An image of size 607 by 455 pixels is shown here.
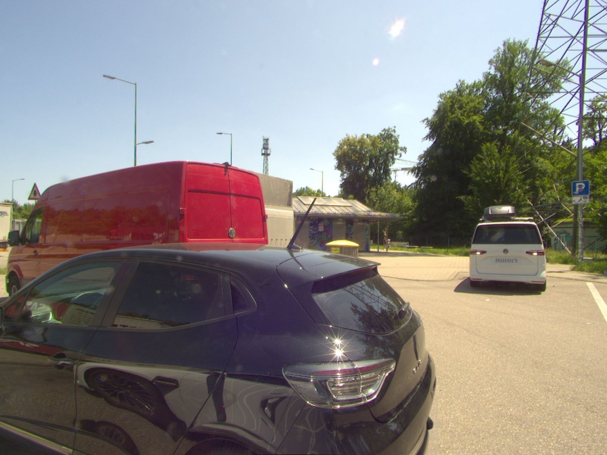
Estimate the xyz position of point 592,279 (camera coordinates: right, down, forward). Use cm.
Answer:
(993, 173, 1308)

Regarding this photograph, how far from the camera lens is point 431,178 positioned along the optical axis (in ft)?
166

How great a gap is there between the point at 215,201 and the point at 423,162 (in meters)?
52.2

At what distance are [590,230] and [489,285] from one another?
32.2 m

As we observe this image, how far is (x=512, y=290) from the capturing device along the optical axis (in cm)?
1046

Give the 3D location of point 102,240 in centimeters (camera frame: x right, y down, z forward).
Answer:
(-317, 19, 579)

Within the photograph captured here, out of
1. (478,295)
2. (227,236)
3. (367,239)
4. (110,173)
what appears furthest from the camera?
(367,239)

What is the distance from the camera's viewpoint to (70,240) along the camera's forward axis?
6.48 meters

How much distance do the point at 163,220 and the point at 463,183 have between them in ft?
175

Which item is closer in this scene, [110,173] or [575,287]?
[110,173]

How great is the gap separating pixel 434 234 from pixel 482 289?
46.3 metres

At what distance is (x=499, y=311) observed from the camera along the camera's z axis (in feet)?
24.8

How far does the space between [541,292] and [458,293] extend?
2.25 metres

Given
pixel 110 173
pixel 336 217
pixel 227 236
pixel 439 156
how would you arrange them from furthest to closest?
pixel 439 156
pixel 336 217
pixel 110 173
pixel 227 236

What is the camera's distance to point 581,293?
1010 cm

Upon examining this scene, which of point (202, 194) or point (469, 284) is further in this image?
point (469, 284)

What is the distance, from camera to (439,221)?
52160 millimetres

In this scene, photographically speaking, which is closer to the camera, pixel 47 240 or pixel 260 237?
pixel 260 237

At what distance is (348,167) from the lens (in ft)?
208

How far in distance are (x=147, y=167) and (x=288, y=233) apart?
14.8 ft

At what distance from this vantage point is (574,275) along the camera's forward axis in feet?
46.7

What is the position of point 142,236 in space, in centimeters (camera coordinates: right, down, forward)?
(-229, 12, 523)

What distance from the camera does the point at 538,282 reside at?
32.1 ft
